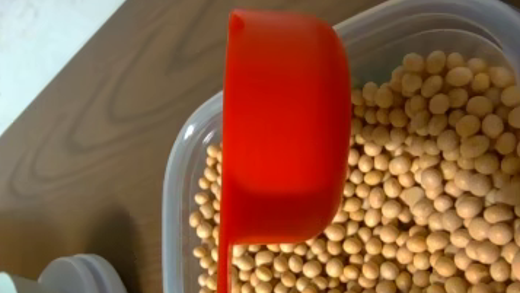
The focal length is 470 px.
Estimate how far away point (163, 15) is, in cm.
39.7
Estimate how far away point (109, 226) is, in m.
0.419
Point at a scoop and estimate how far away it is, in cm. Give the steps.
Location: (286, 88)
Opposite edges: (222, 185), (341, 189)
Size in the image = sqrt((341 - 222)**2 + (189 - 185)**2) = 119 px
Real size ~ 2.7 cm
Distance from the camera = focal length * real size / size in the image = 470 * 2.7 / 119 = 10.7 cm
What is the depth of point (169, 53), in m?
0.381
